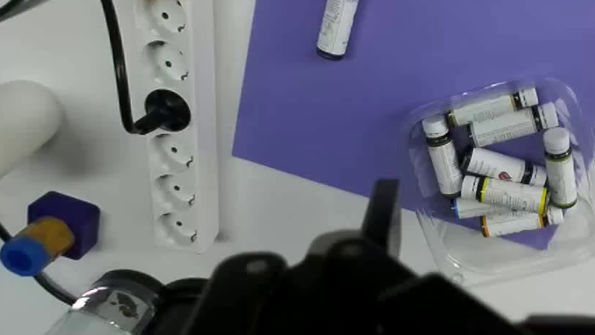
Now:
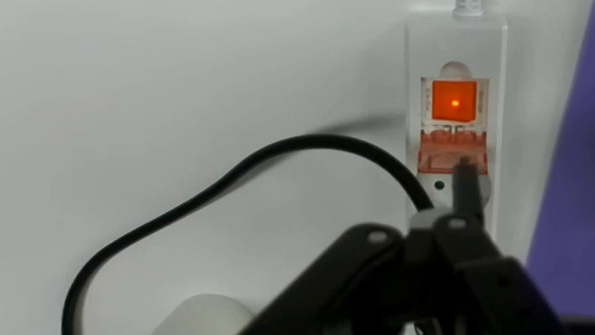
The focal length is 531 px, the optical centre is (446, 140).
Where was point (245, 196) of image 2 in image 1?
[47, 9]
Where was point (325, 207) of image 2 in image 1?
[102, 26]
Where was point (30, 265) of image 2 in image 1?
out of view
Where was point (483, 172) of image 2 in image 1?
[178, 4]
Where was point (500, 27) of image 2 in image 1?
out of view
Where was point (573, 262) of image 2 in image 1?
[273, 91]
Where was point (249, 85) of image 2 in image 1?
out of view
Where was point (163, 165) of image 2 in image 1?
out of view
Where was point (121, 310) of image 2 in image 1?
out of view
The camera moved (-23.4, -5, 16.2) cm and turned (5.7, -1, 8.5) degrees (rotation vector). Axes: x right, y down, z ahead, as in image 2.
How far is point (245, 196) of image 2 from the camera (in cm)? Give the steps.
In image 1: (47, 9)
Lens distortion: small
Without the rotation = (47, 9) rotated by (-5.7, 1, -8.5) degrees = (56, 123)
Disparity in x = 56 - 245 = -189 px
Pixels from centre = 56 - 446 = -390 px
Depth = (focal length × move right - pixels from centre × move ahead) / disparity = (531 × (-23.4) - (-390) × 16.2) / (-189) = (-12425.4 - (-6318)) / (-189) = -6107.4 / (-189) = 32.3 cm
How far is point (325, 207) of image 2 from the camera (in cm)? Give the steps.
In image 1: (102, 26)
Lens distortion: small
Without the rotation = (102, 26) rotated by (-5.7, 1, -8.5) degrees = (110, 131)
Disparity in x = 110 - 325 = -215 px
Pixels from centre = 110 - 446 = -336 px
Depth = (focal length × move right - pixels from centre × move ahead) / disparity = (531 × (-23.4) - (-336) × 16.2) / (-215) = (-12425.4 - (-5443.2)) / (-215) = -6982.2 / (-215) = 32.5 cm
